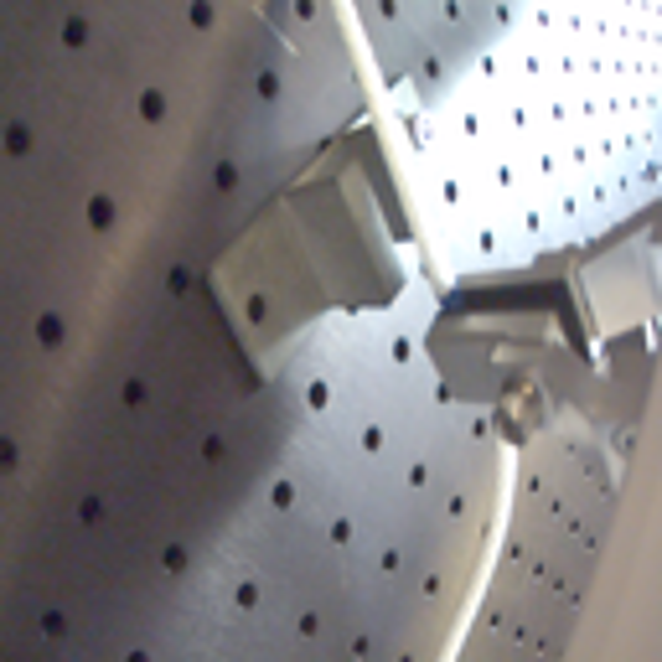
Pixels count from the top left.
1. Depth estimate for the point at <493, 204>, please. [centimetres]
20.8
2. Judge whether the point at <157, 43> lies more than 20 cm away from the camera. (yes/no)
No
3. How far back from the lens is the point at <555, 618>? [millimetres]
255
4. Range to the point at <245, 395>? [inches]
5.8
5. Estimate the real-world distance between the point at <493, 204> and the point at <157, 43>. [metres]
0.137
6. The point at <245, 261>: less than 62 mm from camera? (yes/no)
No
